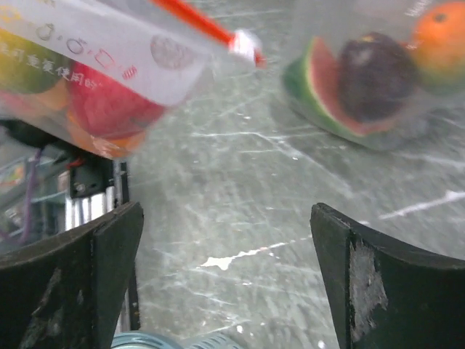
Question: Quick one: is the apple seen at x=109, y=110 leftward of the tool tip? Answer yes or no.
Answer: Yes.

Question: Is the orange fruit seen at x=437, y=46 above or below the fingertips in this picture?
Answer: Above.

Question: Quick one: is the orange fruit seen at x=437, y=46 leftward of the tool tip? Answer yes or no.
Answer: No.

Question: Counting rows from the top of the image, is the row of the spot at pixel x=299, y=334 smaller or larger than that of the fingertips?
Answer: Larger.

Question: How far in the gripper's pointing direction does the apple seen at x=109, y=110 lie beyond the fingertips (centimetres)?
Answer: 8.0

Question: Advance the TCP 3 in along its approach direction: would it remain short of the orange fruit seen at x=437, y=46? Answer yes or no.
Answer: Yes.

